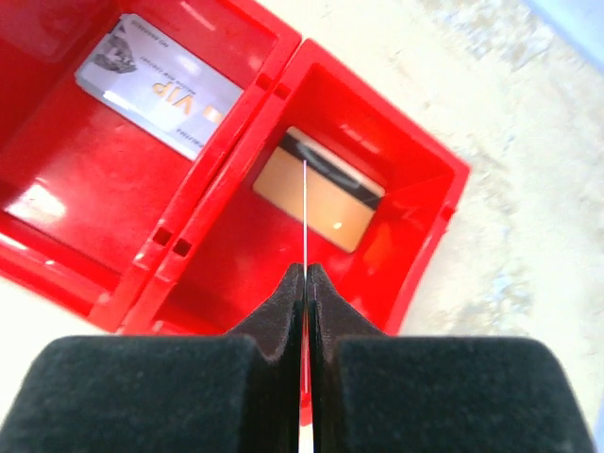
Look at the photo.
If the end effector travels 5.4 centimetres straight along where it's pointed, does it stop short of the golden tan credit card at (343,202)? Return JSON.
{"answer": true}
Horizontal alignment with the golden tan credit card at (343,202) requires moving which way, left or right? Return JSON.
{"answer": "right"}
